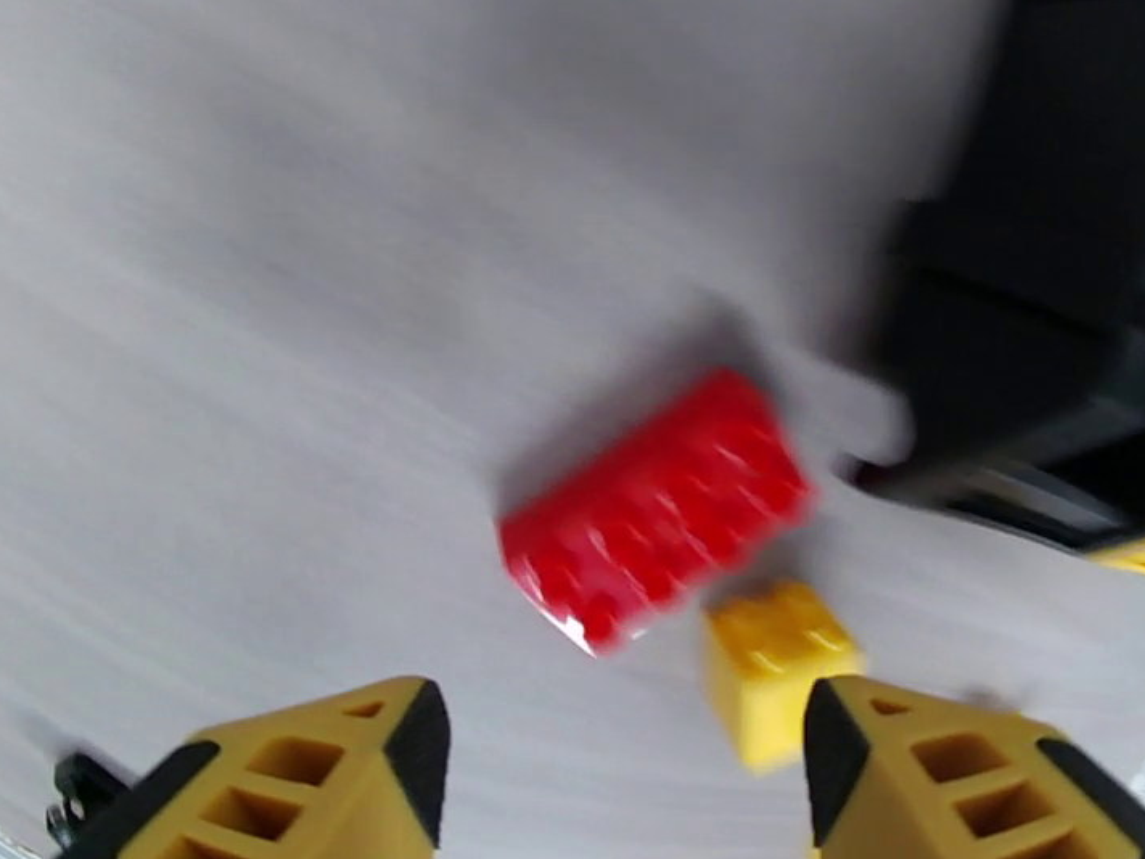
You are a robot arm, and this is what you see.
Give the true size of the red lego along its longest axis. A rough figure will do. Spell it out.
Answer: six centimetres
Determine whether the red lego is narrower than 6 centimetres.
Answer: yes
